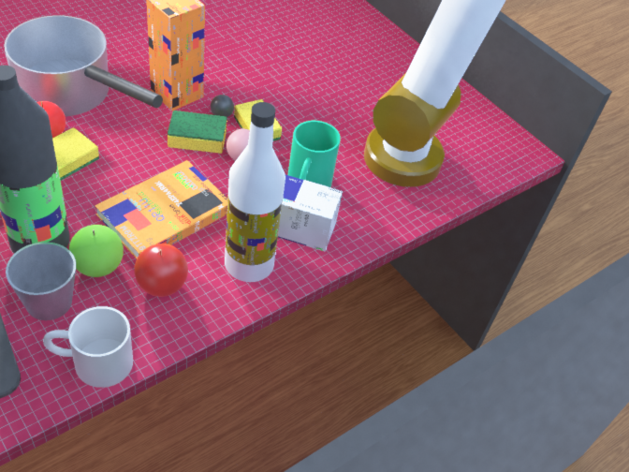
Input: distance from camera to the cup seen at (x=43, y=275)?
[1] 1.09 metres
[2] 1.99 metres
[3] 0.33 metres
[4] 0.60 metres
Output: [1]
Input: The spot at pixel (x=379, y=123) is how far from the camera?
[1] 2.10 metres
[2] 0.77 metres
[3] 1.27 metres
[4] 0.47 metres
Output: [3]
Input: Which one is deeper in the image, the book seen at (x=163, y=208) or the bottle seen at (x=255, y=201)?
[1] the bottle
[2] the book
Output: [2]
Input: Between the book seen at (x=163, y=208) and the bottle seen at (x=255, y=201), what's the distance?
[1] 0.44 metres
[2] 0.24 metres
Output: [2]
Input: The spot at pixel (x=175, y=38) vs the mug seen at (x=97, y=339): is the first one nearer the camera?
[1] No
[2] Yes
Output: [1]
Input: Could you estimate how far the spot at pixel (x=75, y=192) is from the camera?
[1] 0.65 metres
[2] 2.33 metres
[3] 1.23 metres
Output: [3]
